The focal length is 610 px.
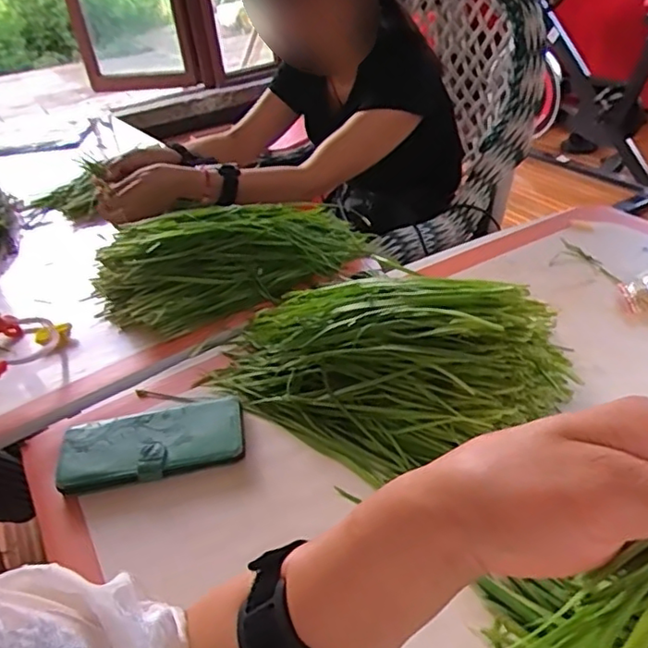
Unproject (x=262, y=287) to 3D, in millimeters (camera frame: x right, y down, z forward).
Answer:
(-73, -44, 723)

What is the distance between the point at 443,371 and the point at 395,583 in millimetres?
257

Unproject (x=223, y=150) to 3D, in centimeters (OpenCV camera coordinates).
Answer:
(-19.2, -33.1, 116.2)

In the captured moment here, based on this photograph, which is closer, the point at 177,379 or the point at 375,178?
the point at 177,379

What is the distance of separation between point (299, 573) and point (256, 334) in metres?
0.385

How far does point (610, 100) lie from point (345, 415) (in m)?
2.092

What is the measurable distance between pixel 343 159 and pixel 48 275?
511mm

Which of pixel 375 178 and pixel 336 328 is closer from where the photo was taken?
pixel 336 328

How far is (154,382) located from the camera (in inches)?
25.00

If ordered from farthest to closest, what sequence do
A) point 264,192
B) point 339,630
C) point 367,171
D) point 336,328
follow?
point 367,171, point 264,192, point 336,328, point 339,630

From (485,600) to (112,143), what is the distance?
4.222 feet

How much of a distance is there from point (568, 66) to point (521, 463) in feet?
8.515

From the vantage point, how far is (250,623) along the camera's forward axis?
0.961ft

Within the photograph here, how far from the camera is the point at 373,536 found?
25.0cm

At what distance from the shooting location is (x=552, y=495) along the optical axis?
19.3 cm

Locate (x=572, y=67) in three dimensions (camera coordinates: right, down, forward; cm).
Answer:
(98.4, -101.3, 241.7)

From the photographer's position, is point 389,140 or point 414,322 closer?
point 414,322

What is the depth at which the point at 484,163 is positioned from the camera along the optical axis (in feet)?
3.716

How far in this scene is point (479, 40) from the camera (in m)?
1.197

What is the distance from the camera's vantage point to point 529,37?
1.087 m

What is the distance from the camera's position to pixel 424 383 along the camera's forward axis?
498 millimetres

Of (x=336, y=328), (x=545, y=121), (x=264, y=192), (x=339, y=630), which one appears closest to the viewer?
(x=339, y=630)

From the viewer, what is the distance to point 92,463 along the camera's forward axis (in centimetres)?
52.8
